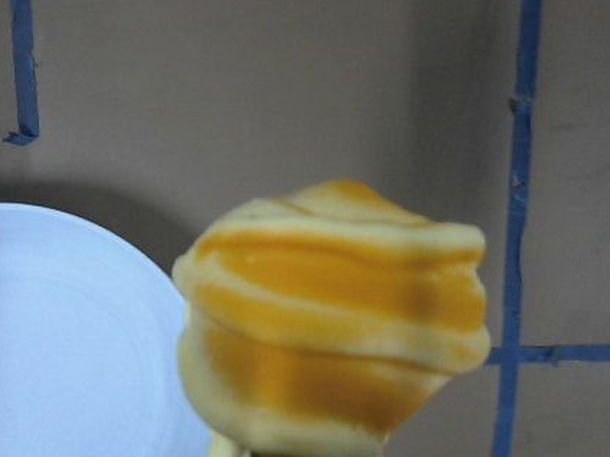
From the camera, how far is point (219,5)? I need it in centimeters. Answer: 31.3
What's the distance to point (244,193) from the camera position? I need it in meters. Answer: 0.333
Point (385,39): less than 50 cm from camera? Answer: yes
